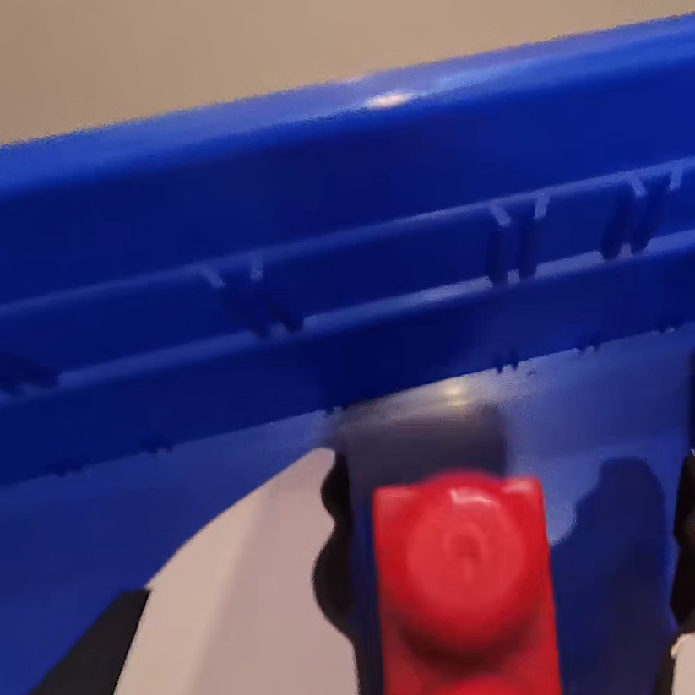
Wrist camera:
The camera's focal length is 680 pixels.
### Tell me how far into the scene the point at (18, 626) sits, measured from the camera. In inches, please. Digits only.
7.2

### How much distance separates the camera from the point at (469, 455) in inches? Digits only.
6.9

### camera to the point at (278, 520) distance pls
In inches, please. Digits only.
4.2

### Length of the straight line joining the point at (18, 626) and the point at (286, 316) in inches? Digits only.
4.5

### Estimate how far the point at (616, 482) lies from the point at (29, 377) in the physical scene. In inches, please. Digits only.
5.1

